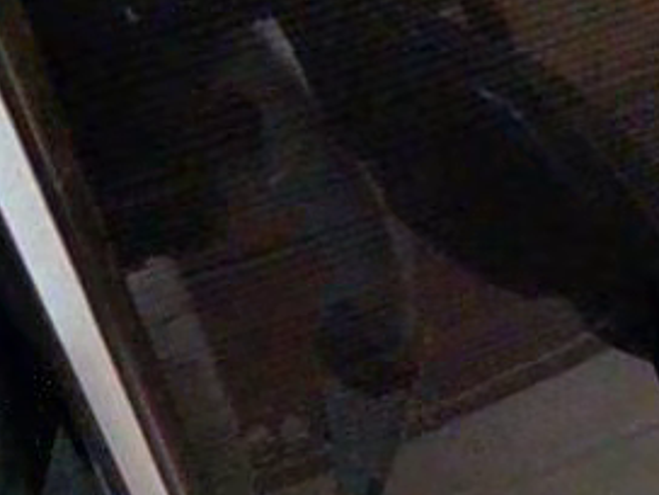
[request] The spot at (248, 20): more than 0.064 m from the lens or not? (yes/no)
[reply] Yes.
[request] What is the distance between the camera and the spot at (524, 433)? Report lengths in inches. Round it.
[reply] About 5 in.
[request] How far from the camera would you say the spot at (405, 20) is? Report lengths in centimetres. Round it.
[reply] About 9 cm.
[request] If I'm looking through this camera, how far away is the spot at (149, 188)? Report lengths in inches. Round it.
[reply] About 3 in.
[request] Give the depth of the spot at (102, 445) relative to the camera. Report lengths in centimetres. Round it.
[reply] About 8 cm.
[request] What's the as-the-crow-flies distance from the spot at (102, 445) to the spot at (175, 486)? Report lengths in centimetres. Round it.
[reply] About 1 cm.
